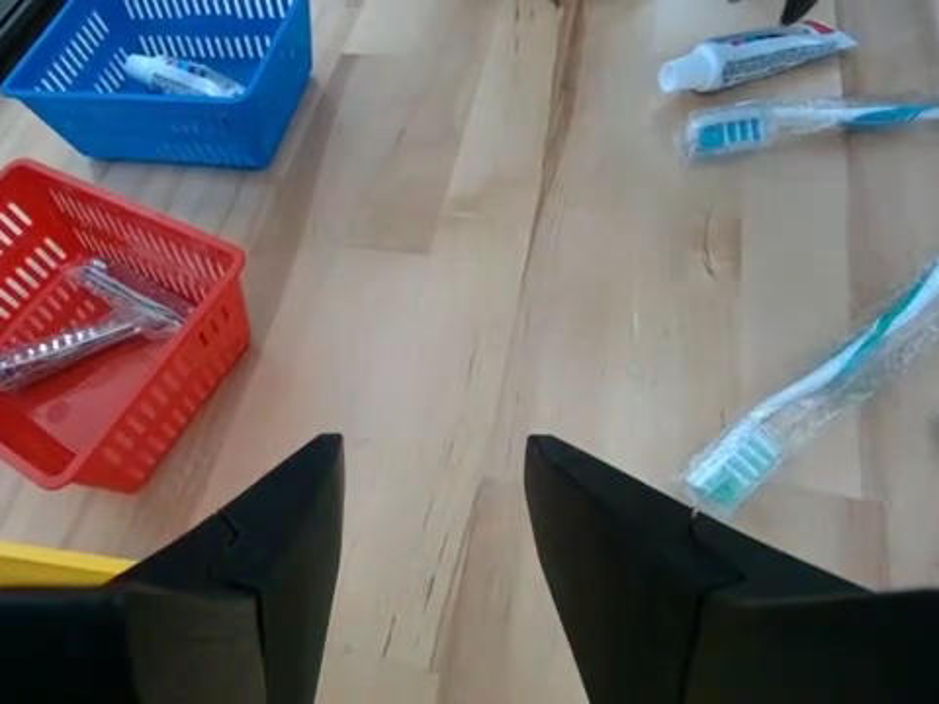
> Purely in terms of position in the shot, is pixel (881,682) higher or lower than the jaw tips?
lower
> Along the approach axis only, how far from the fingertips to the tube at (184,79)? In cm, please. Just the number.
31.0
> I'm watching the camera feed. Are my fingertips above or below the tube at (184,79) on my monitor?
below
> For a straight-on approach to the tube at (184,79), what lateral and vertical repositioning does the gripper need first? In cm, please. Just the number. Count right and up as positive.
-12.7, 8.4
